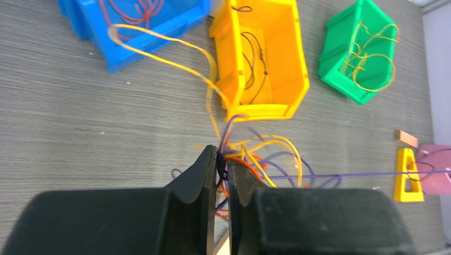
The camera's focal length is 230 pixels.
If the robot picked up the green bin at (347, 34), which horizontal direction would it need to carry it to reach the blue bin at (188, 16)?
left

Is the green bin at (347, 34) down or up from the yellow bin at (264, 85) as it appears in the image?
up

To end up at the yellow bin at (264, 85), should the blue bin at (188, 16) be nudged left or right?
right

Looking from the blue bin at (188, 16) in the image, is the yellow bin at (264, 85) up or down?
down

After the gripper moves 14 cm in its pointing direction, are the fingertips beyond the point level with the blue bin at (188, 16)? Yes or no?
no

